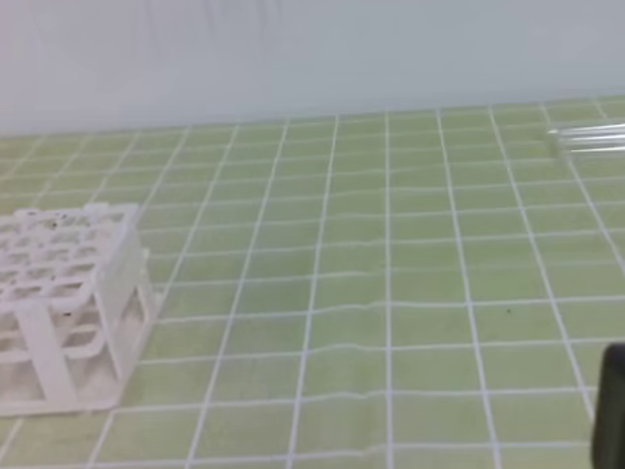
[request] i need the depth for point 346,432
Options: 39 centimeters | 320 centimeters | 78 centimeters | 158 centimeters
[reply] 39 centimeters
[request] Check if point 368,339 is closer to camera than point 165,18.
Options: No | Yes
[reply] Yes
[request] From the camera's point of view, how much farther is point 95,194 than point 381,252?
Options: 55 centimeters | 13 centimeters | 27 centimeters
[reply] 13 centimeters
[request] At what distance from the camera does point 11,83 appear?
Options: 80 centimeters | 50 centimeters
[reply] 80 centimeters
